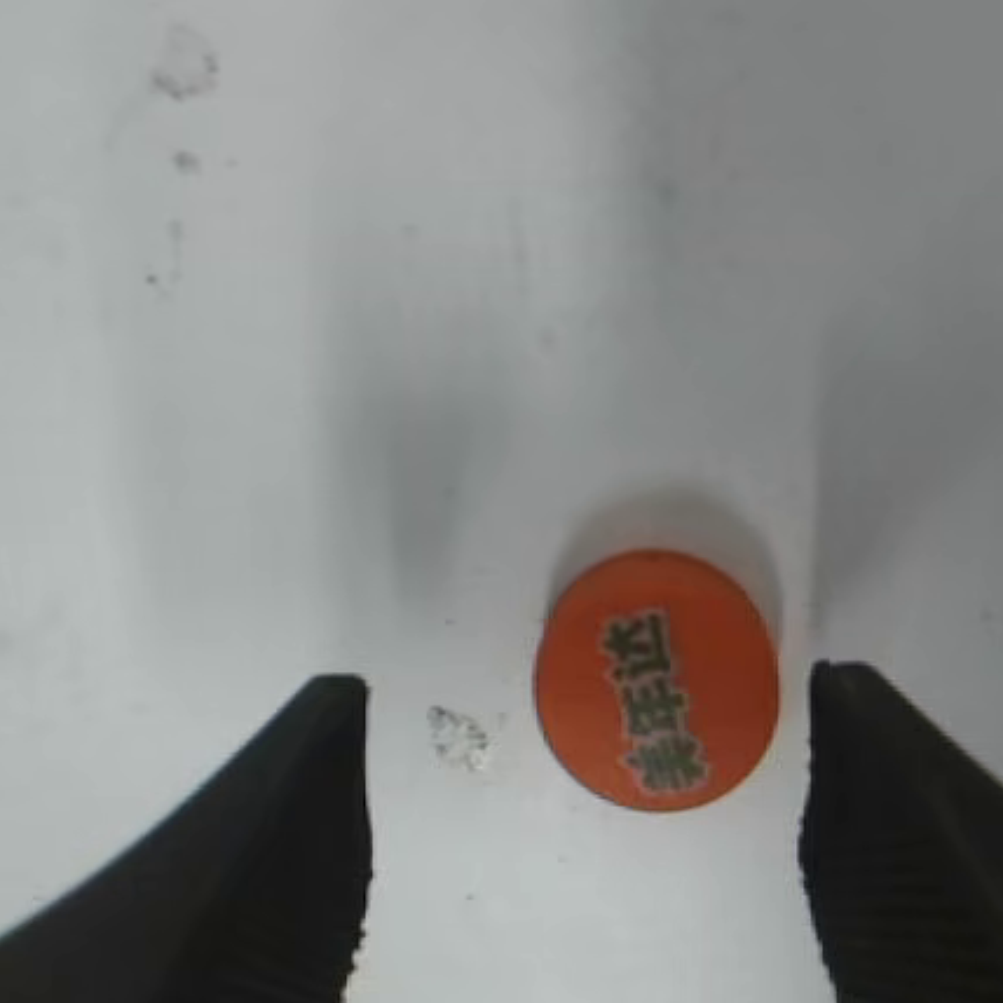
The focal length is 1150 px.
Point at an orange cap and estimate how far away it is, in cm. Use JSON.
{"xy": [654, 680], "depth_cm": 12.9}
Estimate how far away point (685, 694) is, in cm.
12.9
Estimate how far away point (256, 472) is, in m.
0.14
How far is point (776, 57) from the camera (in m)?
0.12
